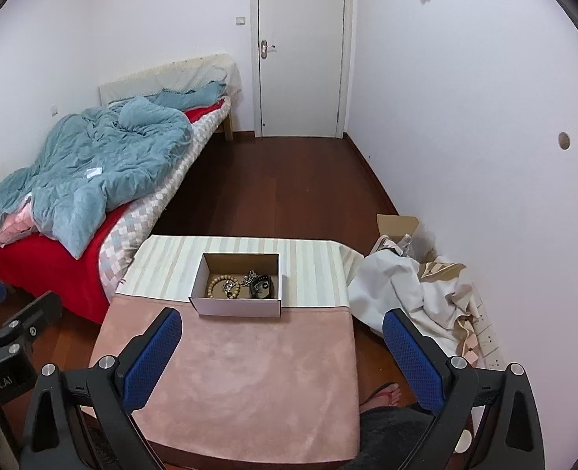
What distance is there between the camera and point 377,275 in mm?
912

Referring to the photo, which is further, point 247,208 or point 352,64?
point 352,64

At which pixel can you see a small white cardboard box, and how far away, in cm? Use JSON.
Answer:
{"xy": [241, 308], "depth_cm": 46.2}

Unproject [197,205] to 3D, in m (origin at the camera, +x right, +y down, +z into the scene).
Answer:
(-0.603, -0.197, 1.521)

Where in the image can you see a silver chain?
[249,277]

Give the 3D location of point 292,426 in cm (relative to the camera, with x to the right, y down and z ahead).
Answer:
(0.9, 33.0, 32.5)

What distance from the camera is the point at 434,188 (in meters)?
0.968

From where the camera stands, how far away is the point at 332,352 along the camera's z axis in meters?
0.436

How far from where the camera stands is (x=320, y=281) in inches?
22.27

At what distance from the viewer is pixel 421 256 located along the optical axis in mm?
1010

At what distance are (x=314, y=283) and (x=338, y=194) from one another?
1196 millimetres

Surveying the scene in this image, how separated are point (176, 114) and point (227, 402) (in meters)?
1.447

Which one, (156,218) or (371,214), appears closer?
(156,218)

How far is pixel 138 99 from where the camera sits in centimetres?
123.3

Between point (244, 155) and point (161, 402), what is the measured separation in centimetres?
205.1

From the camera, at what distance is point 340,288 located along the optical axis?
0.549 m

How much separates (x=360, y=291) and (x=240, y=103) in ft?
7.010

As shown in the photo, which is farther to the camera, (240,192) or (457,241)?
(240,192)

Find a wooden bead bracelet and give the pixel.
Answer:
(220,286)

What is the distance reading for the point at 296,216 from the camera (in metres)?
1.463
